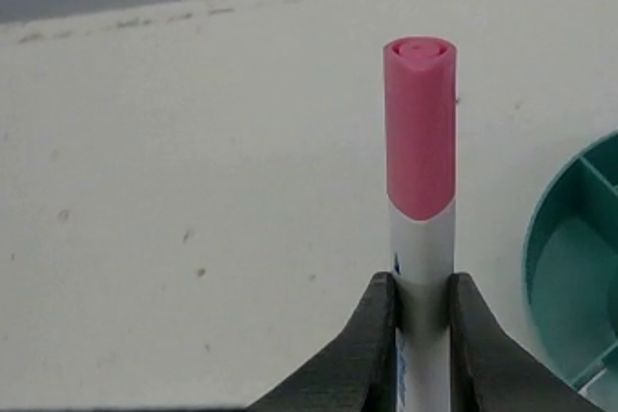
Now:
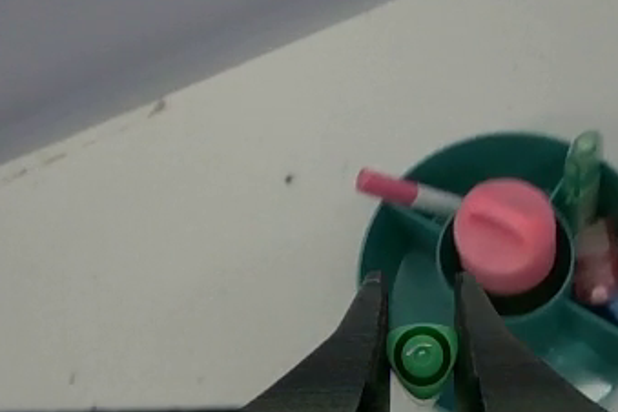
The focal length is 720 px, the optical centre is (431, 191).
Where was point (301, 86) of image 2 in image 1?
[493, 9]
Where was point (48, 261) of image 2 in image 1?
[191, 112]
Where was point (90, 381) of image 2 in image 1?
[203, 245]
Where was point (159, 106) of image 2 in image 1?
out of view
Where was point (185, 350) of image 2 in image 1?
[304, 244]
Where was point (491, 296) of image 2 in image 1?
out of view
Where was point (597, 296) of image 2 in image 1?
out of view
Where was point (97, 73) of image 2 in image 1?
out of view
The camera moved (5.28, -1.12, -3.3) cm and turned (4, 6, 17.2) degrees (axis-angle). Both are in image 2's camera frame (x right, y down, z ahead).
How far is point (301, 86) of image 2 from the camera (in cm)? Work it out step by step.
Same point in image 1: (493, 9)
Lens distortion: small
Without the rotation = (493, 9) rotated by (-4, -6, -17.2) degrees = (370, 62)
Shift in x = 370 - 301 = 69 px
Pixels from centre = 370 - 431 = -61 px
Depth = (focal length * move right - pixels from centre * move ahead) / shift = (720 * 5.28 - (-61) * (-3.3)) / 69 = (3801.6 - 201.3) / 69 = 3600.3 / 69 = 52.2 cm
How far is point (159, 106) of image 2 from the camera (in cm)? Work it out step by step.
Same point in image 1: out of view, so can't triangulate
Estimated depth ≈ 53.5 cm
